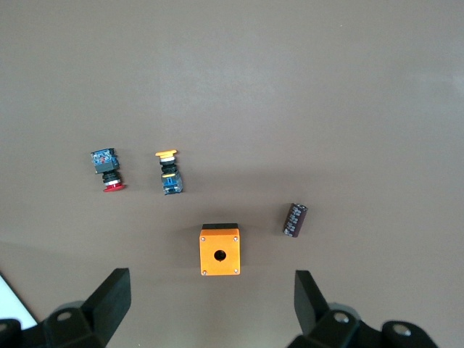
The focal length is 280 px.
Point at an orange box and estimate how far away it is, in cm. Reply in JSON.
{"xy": [220, 238], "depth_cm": 50.7}
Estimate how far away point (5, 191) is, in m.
0.54
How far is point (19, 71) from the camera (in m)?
0.50
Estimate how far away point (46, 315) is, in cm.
59.0
